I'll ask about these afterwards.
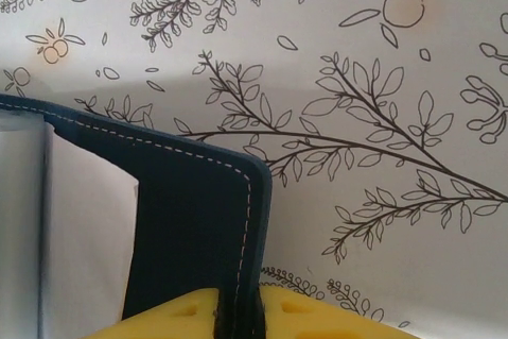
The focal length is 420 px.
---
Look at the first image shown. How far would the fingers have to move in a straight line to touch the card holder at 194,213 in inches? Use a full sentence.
Measured at the fingertips, my distance to the card holder at 194,213 is 1.0 inches.
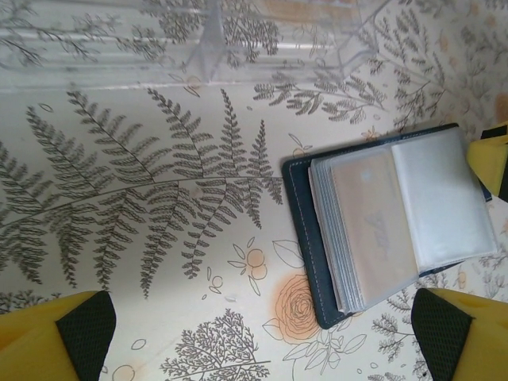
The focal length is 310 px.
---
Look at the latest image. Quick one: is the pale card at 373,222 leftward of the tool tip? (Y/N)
N
